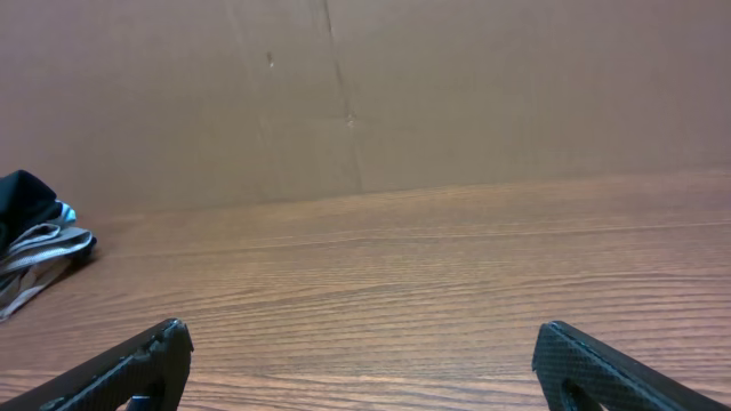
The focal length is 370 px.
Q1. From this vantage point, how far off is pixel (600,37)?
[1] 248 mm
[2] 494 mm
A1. [2]

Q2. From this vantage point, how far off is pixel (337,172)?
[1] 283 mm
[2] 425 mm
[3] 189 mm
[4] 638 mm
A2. [4]

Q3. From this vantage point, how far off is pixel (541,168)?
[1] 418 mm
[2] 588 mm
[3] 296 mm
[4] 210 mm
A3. [2]

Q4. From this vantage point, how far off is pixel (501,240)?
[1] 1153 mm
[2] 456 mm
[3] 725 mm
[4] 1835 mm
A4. [2]

